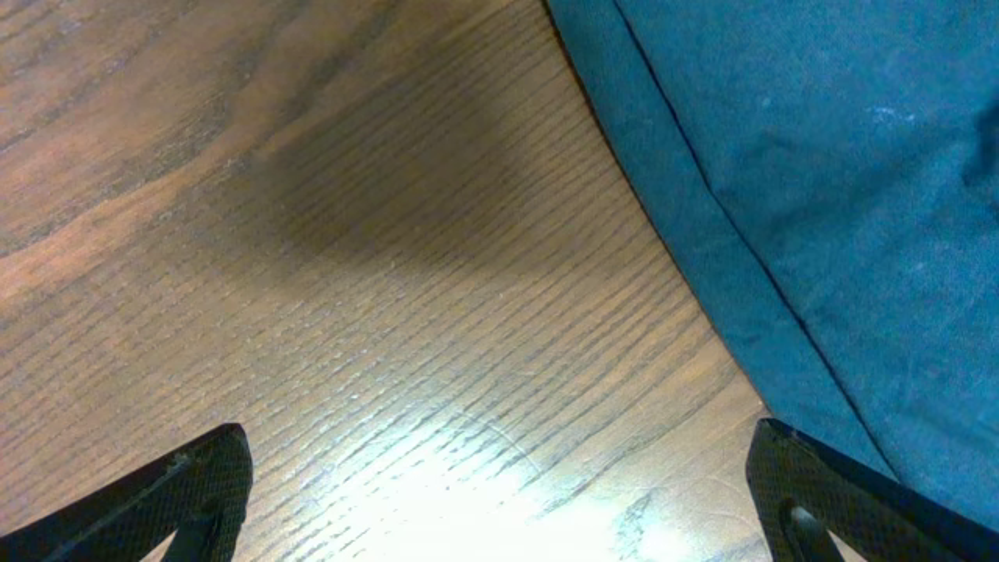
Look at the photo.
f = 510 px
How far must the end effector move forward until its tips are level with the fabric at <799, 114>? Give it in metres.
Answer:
0.118 m.
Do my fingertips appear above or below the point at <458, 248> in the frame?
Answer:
Below.
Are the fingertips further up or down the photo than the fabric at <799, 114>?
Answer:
Down.
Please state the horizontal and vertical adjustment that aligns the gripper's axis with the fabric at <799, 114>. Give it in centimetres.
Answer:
Right 10.9 cm, up 5.0 cm.
